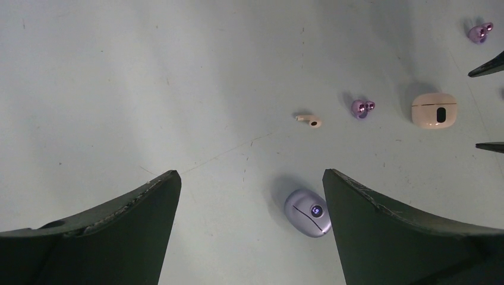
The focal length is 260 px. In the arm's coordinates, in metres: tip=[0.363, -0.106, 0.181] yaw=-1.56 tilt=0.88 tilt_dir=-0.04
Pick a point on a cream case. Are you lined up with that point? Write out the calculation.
Cream case: at (434, 110)
Going straight down, the gripper lands at: (243, 158)
Gap right in the image ≈ 0.235 m
Gap up in the image ≈ 0.058 m
Image right, in the arm's axes = (cos(yaw), sin(yaw)) = (cos(-1.56), sin(-1.56)) = (0.011, -1.000)
Image up, in the arm's axes = (-sin(yaw), cos(yaw)) = (1.000, 0.011)
Move = gap right × image right + gap up × image up = 0.235 × (0.011, -1.000) + 0.058 × (1.000, 0.011) = (0.061, -0.234) m
Goal = tip + move = (0.363, -0.106) + (0.061, -0.234) = (0.424, -0.340) m
Length of the move = √(0.061² + (-0.234)²) = 0.242 m
Lined up (within 0.02 m)? 0.242 ≥ 0.02, so no
